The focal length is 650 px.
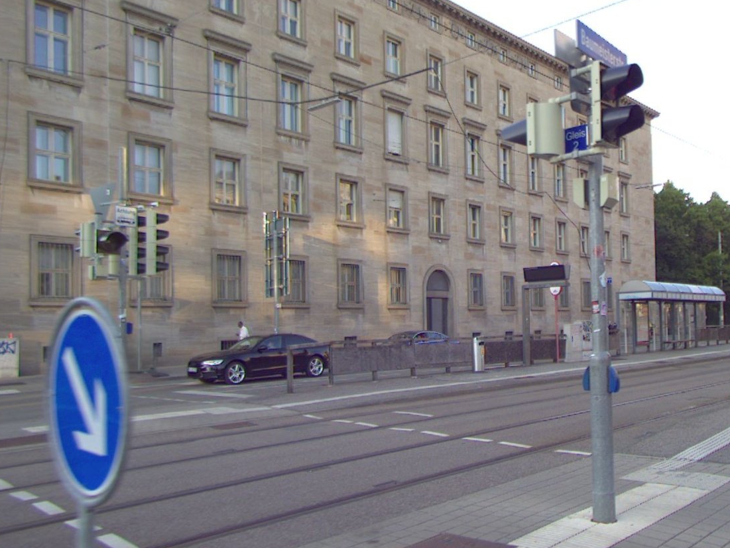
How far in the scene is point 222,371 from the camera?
2040 cm

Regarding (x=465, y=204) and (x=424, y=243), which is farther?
(x=465, y=204)

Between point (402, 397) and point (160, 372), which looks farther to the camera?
point (160, 372)

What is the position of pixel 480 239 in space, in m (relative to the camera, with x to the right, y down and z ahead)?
(7.45, -2.11, 41.54)

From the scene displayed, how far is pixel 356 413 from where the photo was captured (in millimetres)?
11297

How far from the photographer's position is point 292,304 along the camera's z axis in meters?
32.3

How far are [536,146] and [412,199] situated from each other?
3320 centimetres

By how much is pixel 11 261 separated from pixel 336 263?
13919mm

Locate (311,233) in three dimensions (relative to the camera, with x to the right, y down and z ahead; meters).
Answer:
(-2.51, -1.90, 33.19)

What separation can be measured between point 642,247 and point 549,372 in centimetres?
4458

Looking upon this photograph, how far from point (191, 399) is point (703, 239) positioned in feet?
242

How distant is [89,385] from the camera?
2.25m

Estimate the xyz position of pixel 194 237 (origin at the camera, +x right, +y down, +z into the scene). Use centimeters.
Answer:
(-705, -148, 2937)

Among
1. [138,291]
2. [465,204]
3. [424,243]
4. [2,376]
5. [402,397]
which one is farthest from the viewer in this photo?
[465,204]

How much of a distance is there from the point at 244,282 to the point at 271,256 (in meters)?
3.02

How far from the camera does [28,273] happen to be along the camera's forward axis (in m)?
25.3

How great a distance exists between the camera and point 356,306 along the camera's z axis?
34.7 meters

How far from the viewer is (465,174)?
134 ft

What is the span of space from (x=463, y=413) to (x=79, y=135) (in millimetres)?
21177

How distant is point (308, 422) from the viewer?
10748 mm

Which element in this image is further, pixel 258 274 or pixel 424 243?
pixel 424 243

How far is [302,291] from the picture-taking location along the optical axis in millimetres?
32710

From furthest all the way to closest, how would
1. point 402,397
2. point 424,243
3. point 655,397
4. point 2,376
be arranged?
point 424,243 > point 2,376 > point 402,397 > point 655,397
